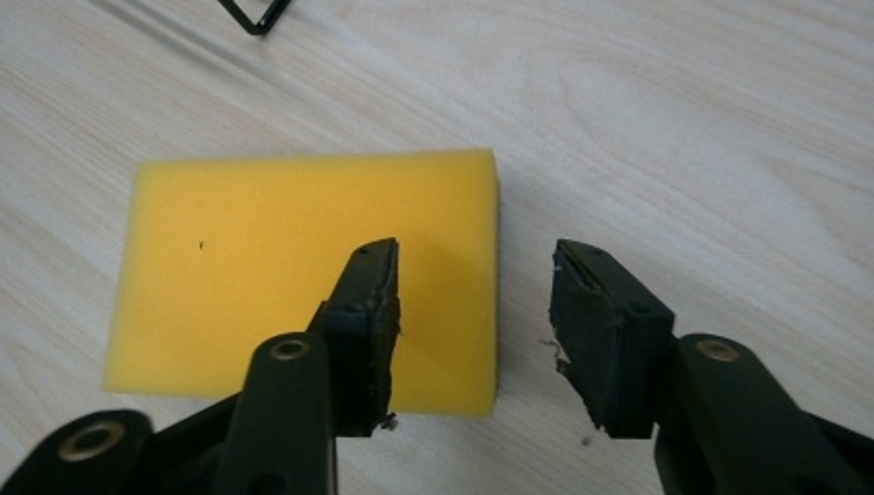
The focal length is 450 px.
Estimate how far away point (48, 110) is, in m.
0.187
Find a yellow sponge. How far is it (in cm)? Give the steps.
Location: (246, 229)
Opposite edges: (119, 278), (496, 282)
Size in the image = √((496 - 119)² + (282 - 278)²) = 377 px
Real size ≈ 10.9 cm
Depth = focal length · real size / size in the image = 450 · 10.9 / 377 = 13.0 cm
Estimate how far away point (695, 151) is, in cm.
14.2
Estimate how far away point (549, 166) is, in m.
0.149
